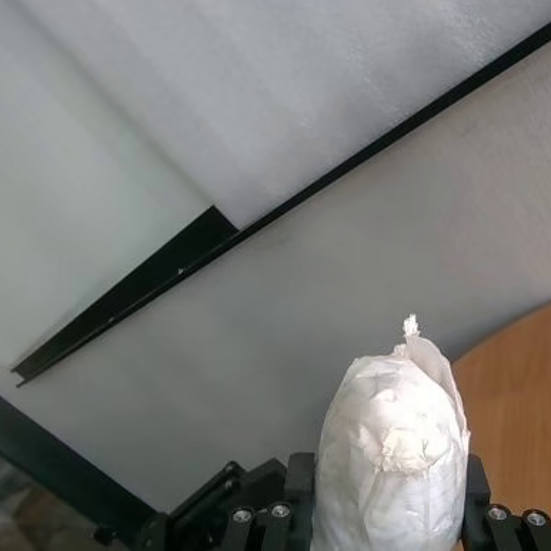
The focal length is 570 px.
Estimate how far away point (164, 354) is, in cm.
112.7
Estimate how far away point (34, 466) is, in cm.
195.7
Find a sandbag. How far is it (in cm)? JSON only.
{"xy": [394, 460], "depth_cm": 13.7}
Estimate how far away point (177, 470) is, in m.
1.697
